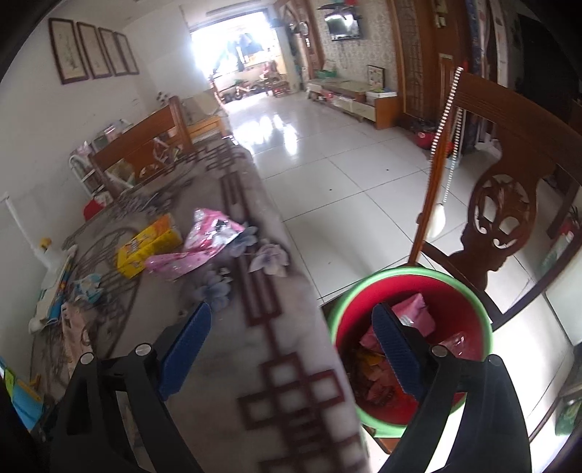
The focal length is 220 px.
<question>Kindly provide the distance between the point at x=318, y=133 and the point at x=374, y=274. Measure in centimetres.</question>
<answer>approximately 236.5 cm</answer>
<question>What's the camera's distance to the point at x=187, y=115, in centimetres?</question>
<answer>approximately 257.6 cm</answer>
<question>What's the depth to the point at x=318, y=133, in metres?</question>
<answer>approximately 2.282 m</answer>
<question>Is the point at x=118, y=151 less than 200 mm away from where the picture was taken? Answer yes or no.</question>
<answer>no</answer>
